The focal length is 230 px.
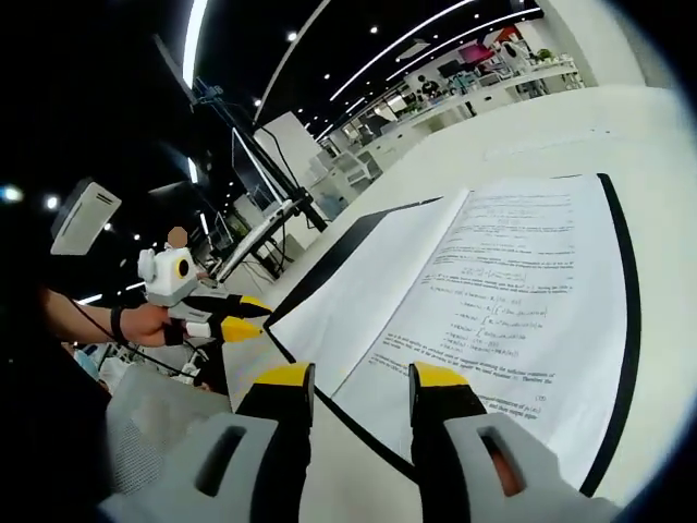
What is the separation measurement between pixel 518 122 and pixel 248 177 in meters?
0.769

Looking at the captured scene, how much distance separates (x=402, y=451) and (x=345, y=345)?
120 millimetres

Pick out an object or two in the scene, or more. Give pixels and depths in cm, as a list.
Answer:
- printed page [512,295]: 13.2 cm

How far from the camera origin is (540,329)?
100mm

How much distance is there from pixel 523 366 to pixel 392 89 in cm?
629.3

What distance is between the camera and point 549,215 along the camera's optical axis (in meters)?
0.154

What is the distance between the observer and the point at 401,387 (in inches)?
5.40

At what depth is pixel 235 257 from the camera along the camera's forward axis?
0.490m

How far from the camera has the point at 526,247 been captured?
15.1 cm

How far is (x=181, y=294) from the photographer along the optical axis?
0.795 feet

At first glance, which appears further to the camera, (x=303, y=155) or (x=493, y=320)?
(x=303, y=155)

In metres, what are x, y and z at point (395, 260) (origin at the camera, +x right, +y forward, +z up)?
(0.046, 0.273, 0.007)

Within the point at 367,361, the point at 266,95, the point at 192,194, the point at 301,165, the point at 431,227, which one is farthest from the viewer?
the point at 301,165

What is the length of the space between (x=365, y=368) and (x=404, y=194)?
15.18 inches

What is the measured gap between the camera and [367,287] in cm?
26.7

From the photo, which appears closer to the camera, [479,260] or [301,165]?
[479,260]

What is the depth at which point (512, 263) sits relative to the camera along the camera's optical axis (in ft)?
0.499

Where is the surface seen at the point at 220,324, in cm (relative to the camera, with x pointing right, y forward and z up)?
(-16.7, 23.8, -7.0)
